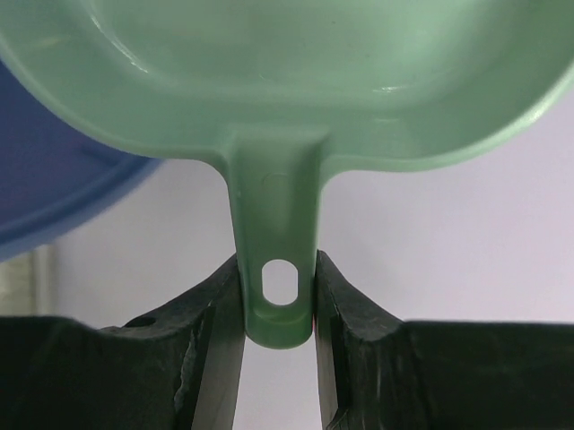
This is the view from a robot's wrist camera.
Quick one: is the thin pale-green handle under 0.06 meters wide? Reply YES or NO.
YES

The green dustpan located at column 285, row 93 from the thin pale-green handle located at column 272, row 175, distance?
0.029 meters

